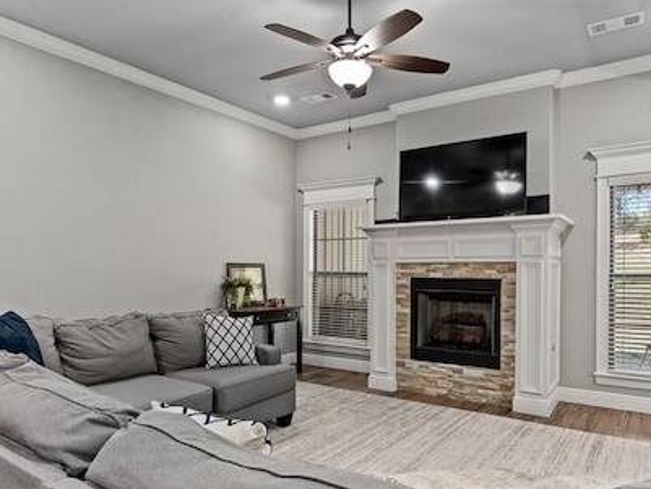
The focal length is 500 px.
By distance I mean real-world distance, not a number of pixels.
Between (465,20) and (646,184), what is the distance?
216cm

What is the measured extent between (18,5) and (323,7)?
2.08m

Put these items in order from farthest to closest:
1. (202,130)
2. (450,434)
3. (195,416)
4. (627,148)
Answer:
(202,130), (627,148), (450,434), (195,416)

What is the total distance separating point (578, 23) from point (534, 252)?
5.83 feet

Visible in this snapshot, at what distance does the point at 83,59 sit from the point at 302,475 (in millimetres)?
4303

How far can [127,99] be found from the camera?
4.54 m

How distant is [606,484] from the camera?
1797mm

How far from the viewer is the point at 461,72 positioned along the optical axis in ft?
15.3

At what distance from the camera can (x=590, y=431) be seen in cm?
374

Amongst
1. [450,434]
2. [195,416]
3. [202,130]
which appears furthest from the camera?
[202,130]

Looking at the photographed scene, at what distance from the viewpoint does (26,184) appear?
12.4 feet

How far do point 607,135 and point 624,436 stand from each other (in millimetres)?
2564

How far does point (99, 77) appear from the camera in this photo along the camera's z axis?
4.33 metres

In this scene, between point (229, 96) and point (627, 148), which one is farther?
point (229, 96)

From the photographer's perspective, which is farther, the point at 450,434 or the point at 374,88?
the point at 374,88

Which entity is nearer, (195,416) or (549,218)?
(195,416)

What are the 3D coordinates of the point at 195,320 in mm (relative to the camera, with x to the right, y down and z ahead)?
(-1012, 600, 3862)

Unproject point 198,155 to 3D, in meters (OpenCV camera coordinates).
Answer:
(-1.30, -0.90, 5.19)

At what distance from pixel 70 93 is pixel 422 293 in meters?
3.63

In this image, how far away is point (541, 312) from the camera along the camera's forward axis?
14.1 ft

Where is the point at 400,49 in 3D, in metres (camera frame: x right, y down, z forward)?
(0.60, -1.56, 4.15)

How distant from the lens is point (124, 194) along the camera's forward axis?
14.6ft

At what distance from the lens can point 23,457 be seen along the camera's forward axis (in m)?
1.17
